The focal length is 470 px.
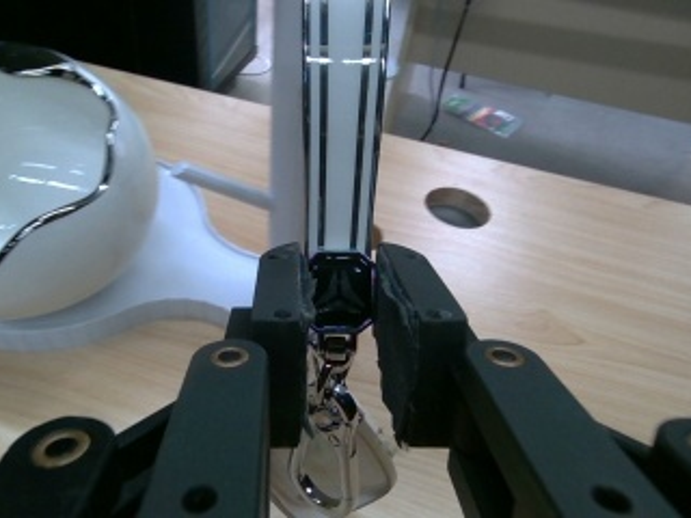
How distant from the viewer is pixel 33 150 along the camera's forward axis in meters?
0.243

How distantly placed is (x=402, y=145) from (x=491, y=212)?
103 mm

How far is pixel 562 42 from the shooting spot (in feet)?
4.270

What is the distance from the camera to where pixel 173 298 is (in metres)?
0.246

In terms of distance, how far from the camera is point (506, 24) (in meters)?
1.291

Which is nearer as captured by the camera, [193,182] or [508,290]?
[193,182]

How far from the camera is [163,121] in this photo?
396mm

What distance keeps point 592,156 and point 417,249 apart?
1.813 metres

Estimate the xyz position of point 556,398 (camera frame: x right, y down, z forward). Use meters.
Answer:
(0.027, 0.018, 0.064)

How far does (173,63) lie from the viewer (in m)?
1.339

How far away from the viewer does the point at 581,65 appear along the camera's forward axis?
4.369ft

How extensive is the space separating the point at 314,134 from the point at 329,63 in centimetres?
1.3

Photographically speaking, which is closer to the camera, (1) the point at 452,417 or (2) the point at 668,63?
(1) the point at 452,417

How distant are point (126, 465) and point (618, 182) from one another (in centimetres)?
197.9

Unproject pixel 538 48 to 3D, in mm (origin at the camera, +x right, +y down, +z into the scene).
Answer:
(521, -572, 1321)

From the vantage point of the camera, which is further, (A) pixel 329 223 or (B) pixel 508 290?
(B) pixel 508 290

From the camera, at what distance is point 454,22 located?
1.303 metres

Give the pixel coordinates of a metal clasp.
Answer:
(331, 454)

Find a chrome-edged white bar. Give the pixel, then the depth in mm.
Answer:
(342, 119), 91 mm
